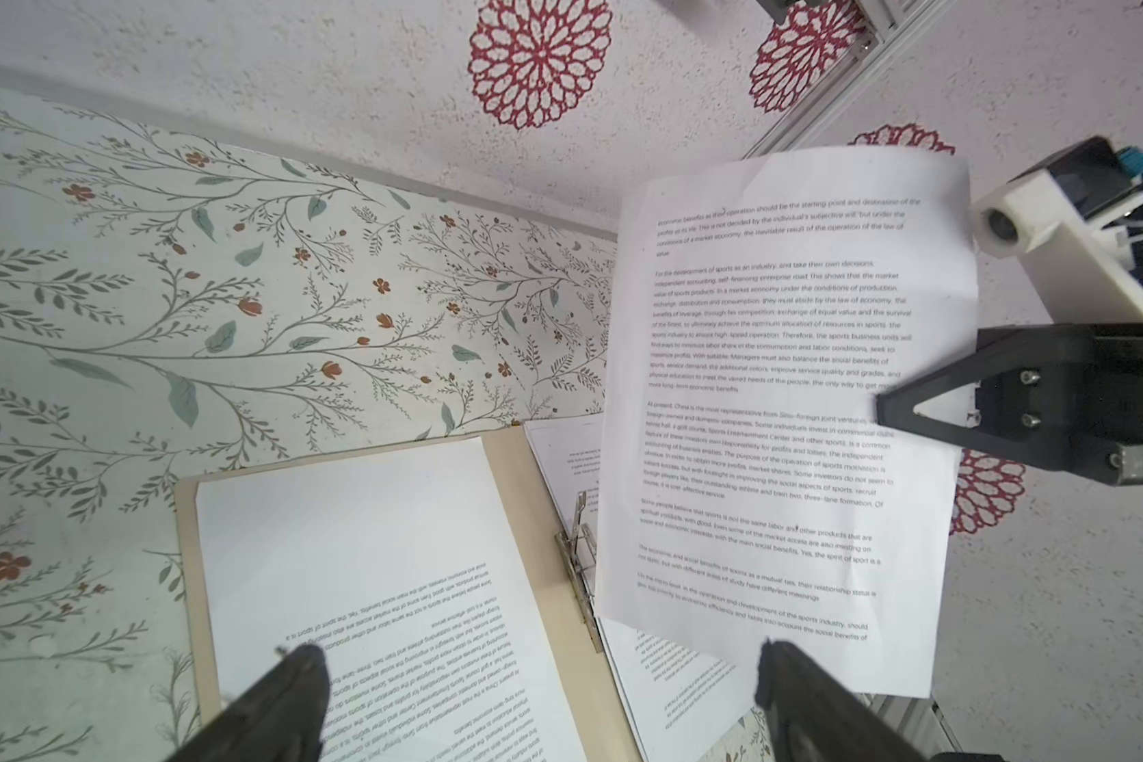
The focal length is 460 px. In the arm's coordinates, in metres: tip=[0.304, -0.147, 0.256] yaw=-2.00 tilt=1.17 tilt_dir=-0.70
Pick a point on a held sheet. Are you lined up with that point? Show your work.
Held sheet: pixel (765, 426)
Where the gripper would land if lowered vertically: (317, 732)
Offset right in the image ≈ 0.177 m
Offset up in the image ≈ 0.136 m
Image right, in the arm's axes = (cos(yaw), sin(yaw)) = (cos(-2.00), sin(-2.00)) = (-0.416, -0.909)
Image up, in the arm's axes = (-sin(yaw), cos(yaw)) = (0.909, -0.416)
Move = offset right × image right + offset up × image up = 0.177 × (-0.416, -0.909) + 0.136 × (0.909, -0.416) = (0.050, -0.217) m
Target = tip + move = (0.304, -0.147) + (0.050, -0.217) = (0.354, -0.364) m
Distance to move = √(0.050² + (-0.217)²) = 0.223 m
Lined up (within 0.02 m)? 0.223 ≥ 0.02, so no
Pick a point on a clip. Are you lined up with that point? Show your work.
Clip: pixel (577, 548)
Where the gripper would land if lowered vertically: (317, 732)
Offset right in the image ≈ 0.187 m
Offset up in the image ≈ 0.134 m
Image right, in the arm's axes = (cos(yaw), sin(yaw)) = (cos(-2.00), sin(-2.00)) = (-0.416, -0.909)
Image up, in the arm's axes = (-sin(yaw), cos(yaw)) = (0.909, -0.416)
Move = offset right × image right + offset up × image up = 0.187 × (-0.416, -0.909) + 0.134 × (0.909, -0.416) = (0.044, -0.226) m
Target = tip + move = (0.304, -0.147) + (0.044, -0.226) = (0.348, -0.373) m
Distance to move = √(0.044² + (-0.226)²) = 0.230 m
Lined up (within 0.02 m)? 0.230 ≥ 0.02, so no
